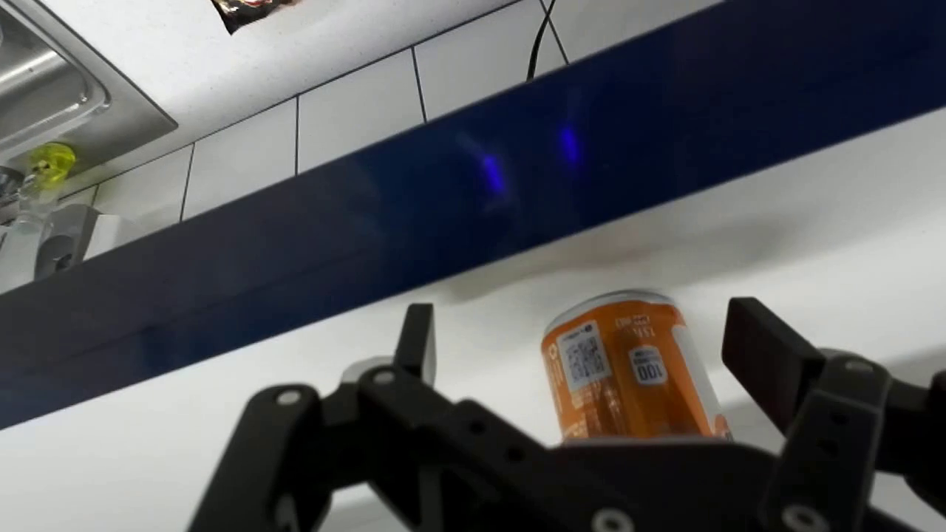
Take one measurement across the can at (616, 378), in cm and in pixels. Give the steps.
Physical size ~ 5.2 cm
Opposite edges: (553, 395), (698, 358)
Size in pixels = sqrt((698 - 553)**2 + (395 - 358)**2) = 150 px
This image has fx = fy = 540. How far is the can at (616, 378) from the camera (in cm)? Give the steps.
Distance = focal length * physical size / size in pixels = 540 * 5.2 / 150 = 18.7 cm
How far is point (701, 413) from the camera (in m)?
0.174
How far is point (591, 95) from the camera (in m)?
0.193
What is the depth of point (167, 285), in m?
0.219
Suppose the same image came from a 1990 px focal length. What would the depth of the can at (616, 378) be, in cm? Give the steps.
Distance = focal length * physical size / size in pixels = 1990 * 5.2 / 150 = 69.0 cm
